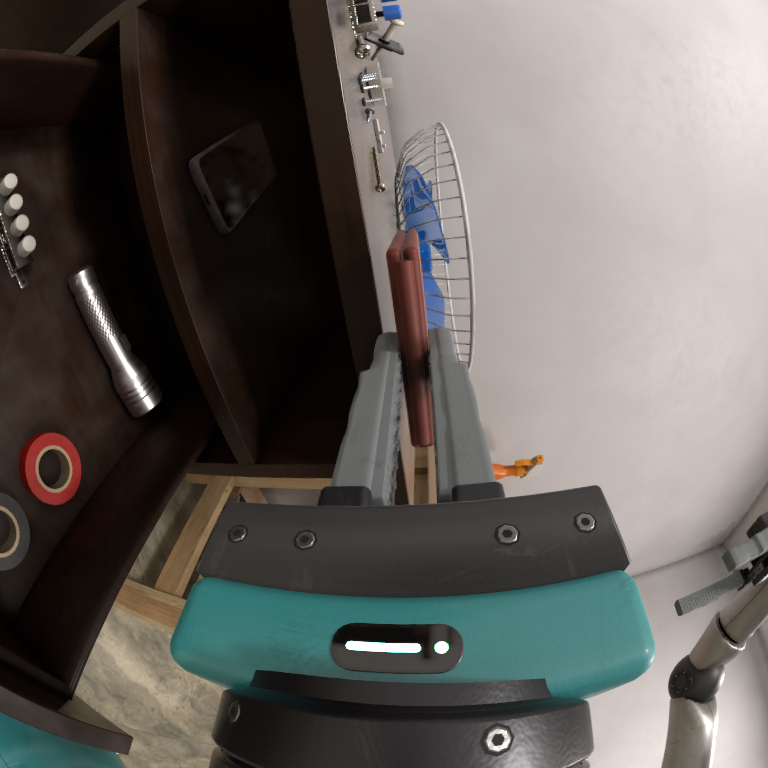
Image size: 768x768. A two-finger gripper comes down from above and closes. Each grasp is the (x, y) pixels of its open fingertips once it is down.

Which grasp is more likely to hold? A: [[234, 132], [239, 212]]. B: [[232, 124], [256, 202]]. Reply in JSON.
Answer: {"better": "B", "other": "too_narrow"}

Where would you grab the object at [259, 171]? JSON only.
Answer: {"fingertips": [[222, 129], [253, 207]]}

